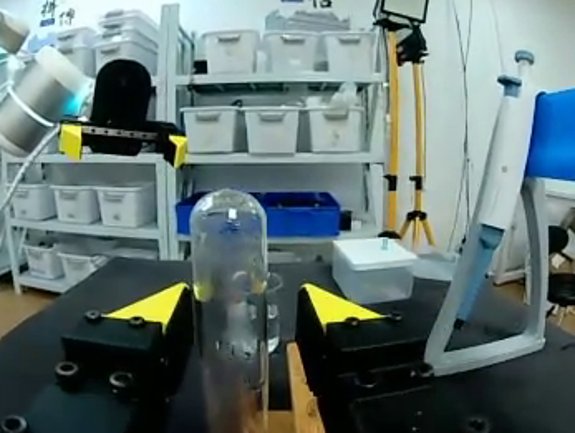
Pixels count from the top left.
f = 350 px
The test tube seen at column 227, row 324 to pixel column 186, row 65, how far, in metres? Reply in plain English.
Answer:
Close to 2.06 m.
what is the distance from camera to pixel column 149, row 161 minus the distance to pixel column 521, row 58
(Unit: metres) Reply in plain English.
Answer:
The gap is 1.53 m.
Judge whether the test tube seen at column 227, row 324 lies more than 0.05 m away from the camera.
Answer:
Yep.
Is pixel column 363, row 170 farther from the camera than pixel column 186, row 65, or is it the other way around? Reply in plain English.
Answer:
It would be pixel column 363, row 170.
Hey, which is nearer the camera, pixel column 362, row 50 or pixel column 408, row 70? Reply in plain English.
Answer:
Looks like pixel column 362, row 50.
